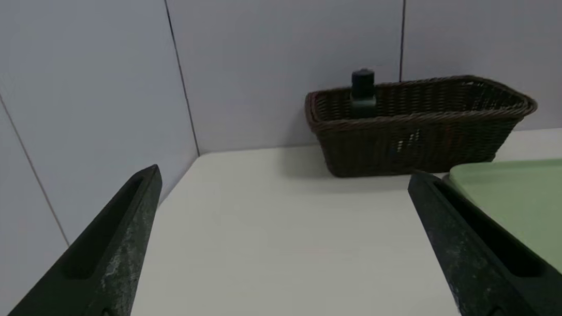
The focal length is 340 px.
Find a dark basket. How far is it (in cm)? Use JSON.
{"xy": [420, 139], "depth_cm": 45.4}
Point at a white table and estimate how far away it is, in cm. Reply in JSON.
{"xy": [280, 258], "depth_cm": 36.9}
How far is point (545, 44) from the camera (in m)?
0.536
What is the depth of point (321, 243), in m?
0.381
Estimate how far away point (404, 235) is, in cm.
37.4
